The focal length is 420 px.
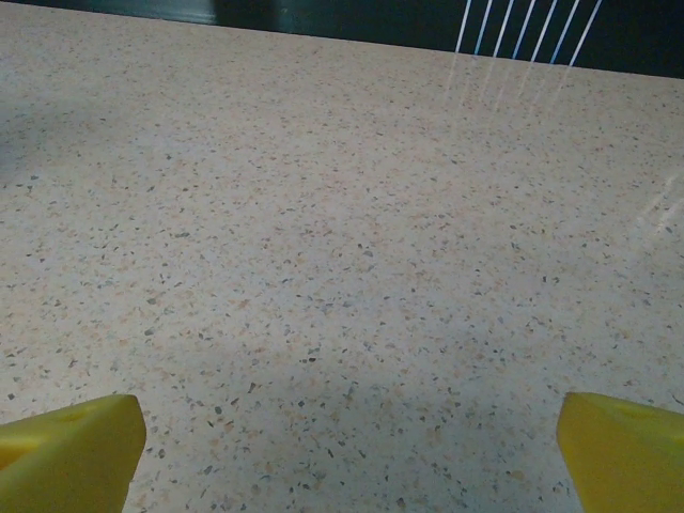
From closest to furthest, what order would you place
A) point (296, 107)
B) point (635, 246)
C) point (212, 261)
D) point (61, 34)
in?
point (212, 261) → point (635, 246) → point (296, 107) → point (61, 34)

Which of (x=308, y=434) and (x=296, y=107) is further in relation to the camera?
(x=296, y=107)

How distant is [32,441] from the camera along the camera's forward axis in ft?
0.228

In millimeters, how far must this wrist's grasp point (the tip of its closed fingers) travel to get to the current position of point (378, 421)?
81

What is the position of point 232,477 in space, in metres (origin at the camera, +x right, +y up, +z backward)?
(-0.040, -0.078, -0.150)

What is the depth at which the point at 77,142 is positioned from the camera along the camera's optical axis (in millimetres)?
277

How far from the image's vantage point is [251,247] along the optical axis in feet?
0.736

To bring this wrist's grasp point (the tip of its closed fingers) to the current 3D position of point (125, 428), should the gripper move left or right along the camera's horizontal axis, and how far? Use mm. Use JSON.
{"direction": "left", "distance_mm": 47}

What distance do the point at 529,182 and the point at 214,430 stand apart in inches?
9.42

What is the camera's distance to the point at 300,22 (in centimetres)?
40.5

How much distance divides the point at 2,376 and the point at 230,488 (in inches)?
4.23

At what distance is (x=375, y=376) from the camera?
0.180 metres

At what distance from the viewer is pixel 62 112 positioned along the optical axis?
0.299m

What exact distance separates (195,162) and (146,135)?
50 mm

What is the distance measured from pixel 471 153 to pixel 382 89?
4.11 inches

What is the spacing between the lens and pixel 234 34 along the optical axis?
404 millimetres

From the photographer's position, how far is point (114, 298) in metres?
0.198

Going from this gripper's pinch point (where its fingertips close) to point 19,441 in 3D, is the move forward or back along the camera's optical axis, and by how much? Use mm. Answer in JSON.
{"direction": "back", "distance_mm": 23}

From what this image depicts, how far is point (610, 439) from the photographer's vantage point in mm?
77

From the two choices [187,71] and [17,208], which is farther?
[187,71]

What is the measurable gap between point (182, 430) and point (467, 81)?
35.0 cm

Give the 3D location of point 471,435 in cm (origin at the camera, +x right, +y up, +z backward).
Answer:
(5.1, -6.9, -16.5)

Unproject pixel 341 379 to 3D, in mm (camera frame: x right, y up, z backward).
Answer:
(-1, -51, -178)

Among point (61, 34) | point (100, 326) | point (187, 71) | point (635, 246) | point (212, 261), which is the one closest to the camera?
point (100, 326)

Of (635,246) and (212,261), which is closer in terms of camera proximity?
(212,261)

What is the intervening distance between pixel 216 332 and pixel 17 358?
3.24 inches

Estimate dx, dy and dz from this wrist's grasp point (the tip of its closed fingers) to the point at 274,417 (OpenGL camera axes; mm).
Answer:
(-29, -28, -73)
